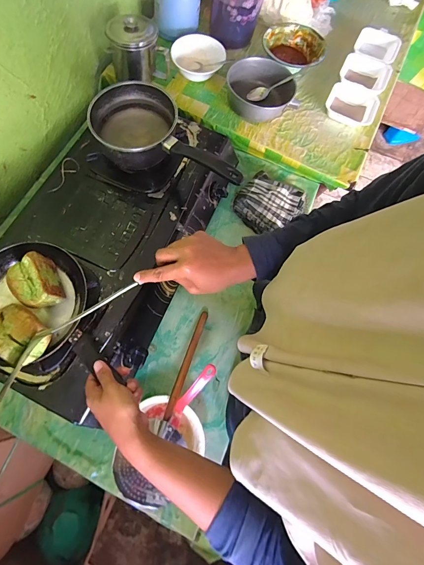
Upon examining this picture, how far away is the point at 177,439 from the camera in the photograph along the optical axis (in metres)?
0.630

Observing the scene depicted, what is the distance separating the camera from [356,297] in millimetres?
251

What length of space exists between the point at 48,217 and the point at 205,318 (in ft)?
1.368

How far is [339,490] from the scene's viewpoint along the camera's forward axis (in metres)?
0.245

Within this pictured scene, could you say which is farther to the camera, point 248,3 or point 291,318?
point 248,3

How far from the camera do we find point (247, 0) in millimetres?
744

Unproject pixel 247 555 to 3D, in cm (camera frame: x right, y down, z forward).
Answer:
(3.1, 26.8, 38.0)

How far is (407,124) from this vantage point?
5.123ft

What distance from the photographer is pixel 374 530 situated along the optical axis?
217mm

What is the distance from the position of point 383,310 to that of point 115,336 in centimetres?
50.5

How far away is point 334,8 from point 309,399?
4.180 feet

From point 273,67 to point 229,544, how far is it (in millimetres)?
986

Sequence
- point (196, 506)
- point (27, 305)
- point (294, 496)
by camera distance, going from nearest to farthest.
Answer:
point (294, 496) < point (196, 506) < point (27, 305)

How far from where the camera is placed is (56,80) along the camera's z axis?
697mm

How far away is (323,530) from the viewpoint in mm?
248

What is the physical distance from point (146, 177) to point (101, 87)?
41.5 centimetres

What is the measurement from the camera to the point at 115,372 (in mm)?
500

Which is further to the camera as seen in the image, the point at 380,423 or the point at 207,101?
the point at 207,101

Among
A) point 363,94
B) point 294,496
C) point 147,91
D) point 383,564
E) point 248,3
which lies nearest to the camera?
point 383,564

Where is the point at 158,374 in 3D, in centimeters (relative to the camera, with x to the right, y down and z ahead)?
(-12.1, 18.7, 72.4)

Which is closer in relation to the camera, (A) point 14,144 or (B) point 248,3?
(A) point 14,144

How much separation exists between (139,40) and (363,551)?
953mm

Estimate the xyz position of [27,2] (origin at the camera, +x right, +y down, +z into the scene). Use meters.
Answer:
(-0.375, -0.568, 0.519)
